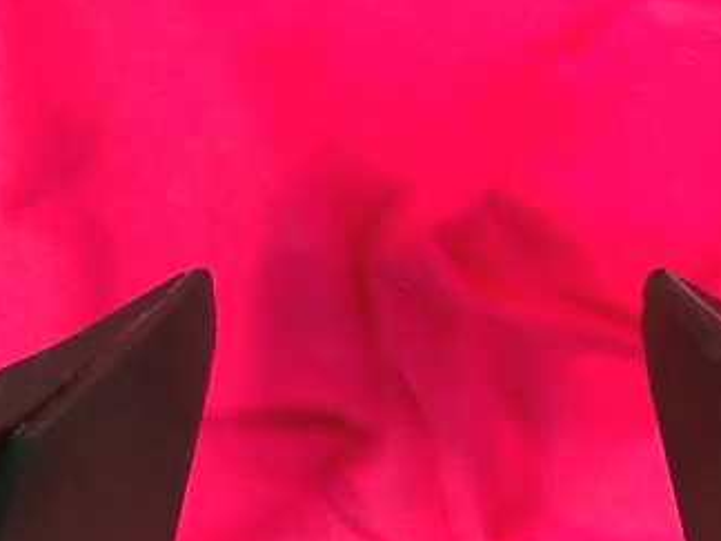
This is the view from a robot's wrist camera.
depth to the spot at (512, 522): 19.9 cm
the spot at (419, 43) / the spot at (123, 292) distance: 7.5 cm
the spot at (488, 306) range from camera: 18.4 cm
